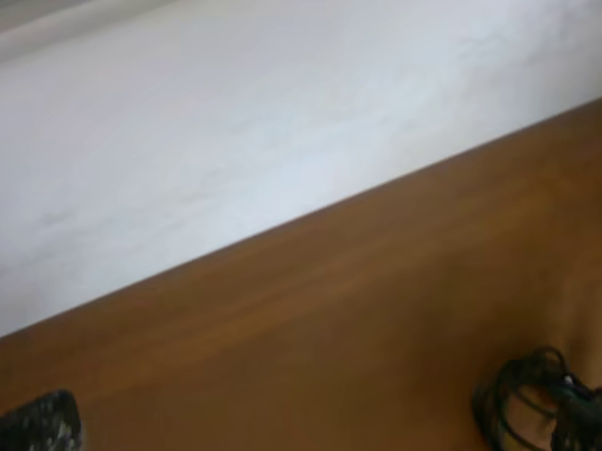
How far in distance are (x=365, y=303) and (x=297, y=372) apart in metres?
0.123

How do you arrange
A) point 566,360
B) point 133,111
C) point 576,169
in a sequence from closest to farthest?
1. point 133,111
2. point 566,360
3. point 576,169

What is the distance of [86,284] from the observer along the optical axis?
0.690 m

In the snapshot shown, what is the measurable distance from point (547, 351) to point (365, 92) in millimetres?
377

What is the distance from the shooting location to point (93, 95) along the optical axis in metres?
0.491

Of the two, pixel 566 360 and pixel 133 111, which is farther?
pixel 566 360

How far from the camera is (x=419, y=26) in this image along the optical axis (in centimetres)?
55.6

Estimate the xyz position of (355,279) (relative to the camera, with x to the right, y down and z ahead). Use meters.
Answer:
(0.075, 0.073, 0.665)

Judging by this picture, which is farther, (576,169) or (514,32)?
(576,169)

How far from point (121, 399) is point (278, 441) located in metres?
0.212

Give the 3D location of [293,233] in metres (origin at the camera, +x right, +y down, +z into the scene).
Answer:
(-0.010, 0.013, 0.727)

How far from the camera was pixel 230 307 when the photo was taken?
0.675 meters

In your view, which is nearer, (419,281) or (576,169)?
(419,281)

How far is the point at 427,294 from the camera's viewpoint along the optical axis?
0.633 m

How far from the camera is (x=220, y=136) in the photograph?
0.578 m

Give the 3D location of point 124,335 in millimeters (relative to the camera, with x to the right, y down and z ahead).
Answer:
(-240, 151, 680)

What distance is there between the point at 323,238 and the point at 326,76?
238 millimetres

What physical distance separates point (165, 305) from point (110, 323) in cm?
7.9

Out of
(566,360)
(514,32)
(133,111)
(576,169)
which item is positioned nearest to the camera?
(133,111)

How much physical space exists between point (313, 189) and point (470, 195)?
22.9 centimetres

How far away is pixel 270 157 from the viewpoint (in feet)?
2.063

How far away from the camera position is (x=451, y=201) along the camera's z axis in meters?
0.710

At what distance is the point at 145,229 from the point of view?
652 millimetres
